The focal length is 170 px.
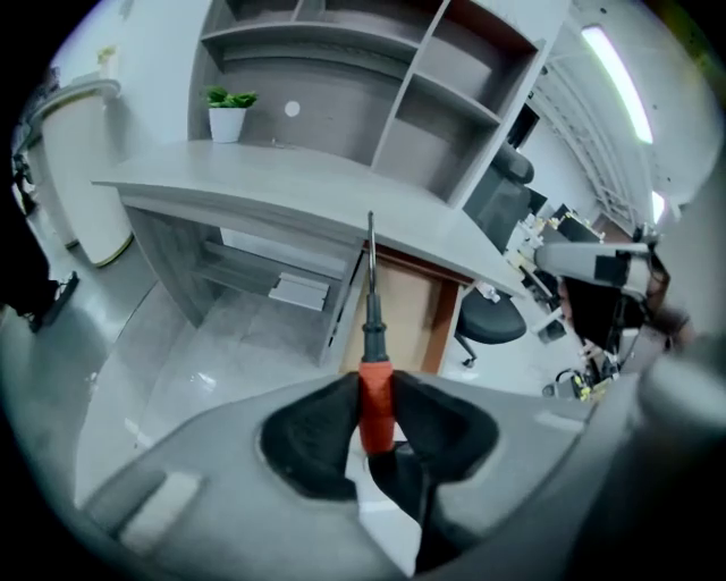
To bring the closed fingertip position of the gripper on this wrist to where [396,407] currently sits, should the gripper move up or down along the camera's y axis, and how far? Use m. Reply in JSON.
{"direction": "down", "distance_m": 0.022}

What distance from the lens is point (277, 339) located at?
72.7 cm

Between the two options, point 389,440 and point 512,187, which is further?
point 512,187

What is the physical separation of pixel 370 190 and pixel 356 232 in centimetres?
17.0

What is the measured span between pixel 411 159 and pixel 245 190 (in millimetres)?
496

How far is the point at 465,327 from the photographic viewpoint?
1.831 ft

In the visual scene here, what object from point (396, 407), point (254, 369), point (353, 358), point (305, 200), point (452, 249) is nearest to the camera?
point (396, 407)

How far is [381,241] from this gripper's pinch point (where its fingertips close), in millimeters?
134

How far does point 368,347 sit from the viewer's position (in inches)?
4.09

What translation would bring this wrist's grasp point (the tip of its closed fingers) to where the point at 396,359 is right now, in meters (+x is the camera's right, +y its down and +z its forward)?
(0.040, 0.085, 0.207)

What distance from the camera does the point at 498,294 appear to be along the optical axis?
2.664 feet

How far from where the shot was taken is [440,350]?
305mm

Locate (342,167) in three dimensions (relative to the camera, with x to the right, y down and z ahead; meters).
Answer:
(-0.074, -0.298, 0.368)

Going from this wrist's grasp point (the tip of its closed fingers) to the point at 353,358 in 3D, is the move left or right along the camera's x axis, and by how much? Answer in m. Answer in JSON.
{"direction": "left", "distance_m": 0.041}

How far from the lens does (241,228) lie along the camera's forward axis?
0.21 meters

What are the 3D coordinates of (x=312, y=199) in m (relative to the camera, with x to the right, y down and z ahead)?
(-0.076, -0.113, 0.197)

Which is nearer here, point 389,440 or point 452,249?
point 389,440

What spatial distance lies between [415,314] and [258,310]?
2.646ft

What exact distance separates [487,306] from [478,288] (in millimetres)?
120

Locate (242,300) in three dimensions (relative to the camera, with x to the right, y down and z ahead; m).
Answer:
(-0.682, 0.064, 0.774)

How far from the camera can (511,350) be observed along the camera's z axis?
4.121ft

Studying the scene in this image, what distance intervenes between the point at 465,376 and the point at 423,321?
925 mm

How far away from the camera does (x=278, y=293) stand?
592 mm

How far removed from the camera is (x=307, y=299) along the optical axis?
0.62 metres

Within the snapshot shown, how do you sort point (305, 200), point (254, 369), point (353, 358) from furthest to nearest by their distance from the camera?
point (254, 369) → point (353, 358) → point (305, 200)

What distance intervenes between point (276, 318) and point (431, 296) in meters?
0.77

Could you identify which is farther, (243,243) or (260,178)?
(243,243)
